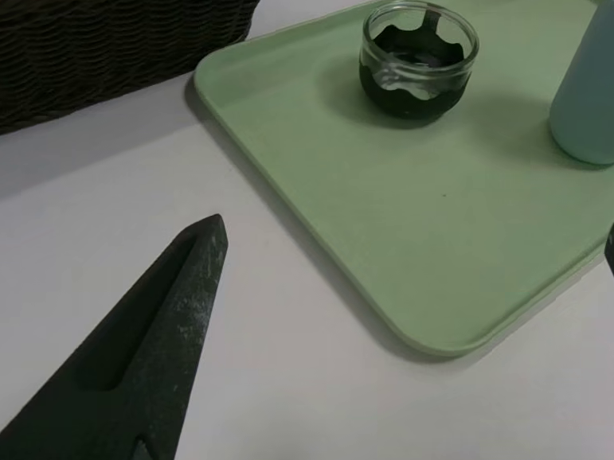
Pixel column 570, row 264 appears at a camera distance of 28.3 cm.
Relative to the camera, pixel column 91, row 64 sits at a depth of 32.6 cm.
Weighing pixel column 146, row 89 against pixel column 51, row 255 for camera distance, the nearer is pixel column 51, row 255.
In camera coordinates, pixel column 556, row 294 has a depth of 27.4 cm.
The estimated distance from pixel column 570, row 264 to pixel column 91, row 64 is 30.7 cm.
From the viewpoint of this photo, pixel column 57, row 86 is 32.9 cm away.
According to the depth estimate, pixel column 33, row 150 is 33.4 cm from the camera.
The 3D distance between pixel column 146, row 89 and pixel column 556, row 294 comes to 29.7 cm.
